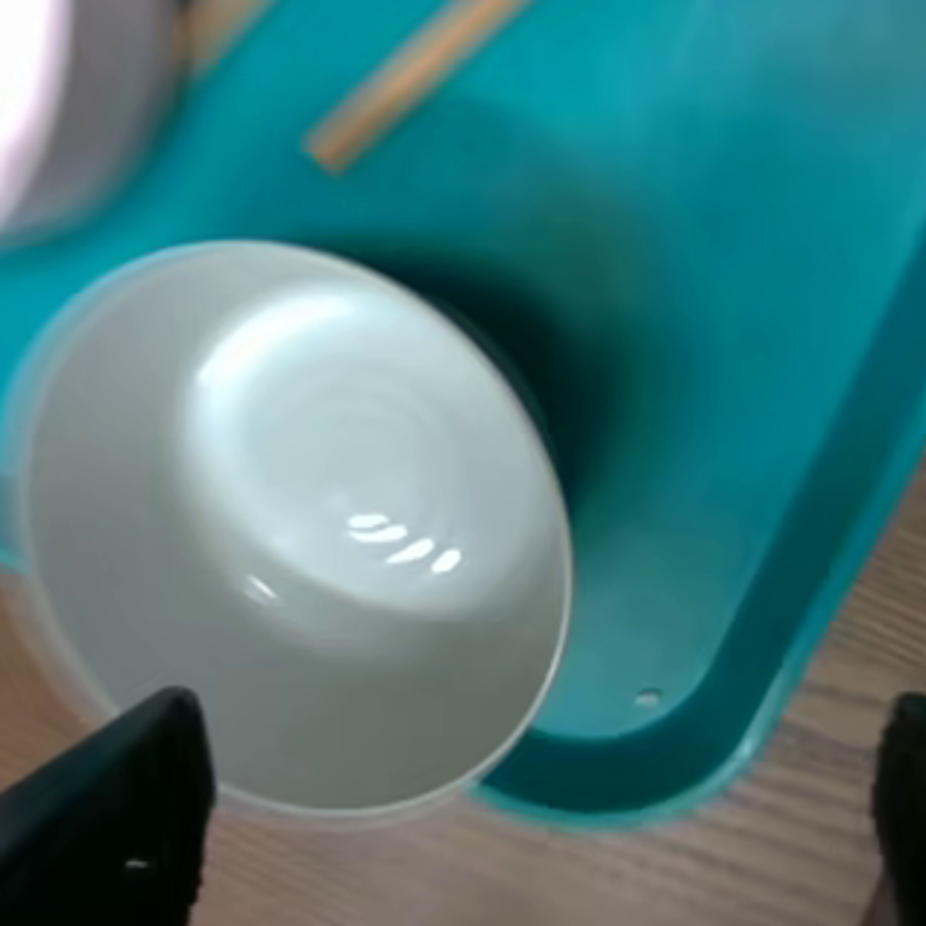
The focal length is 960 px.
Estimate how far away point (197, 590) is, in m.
0.211
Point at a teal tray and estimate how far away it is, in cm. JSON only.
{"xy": [842, 221], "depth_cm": 18.8}
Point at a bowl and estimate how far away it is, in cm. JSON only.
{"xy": [300, 561], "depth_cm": 22.3}
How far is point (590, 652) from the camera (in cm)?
22.2
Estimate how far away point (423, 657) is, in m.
0.210
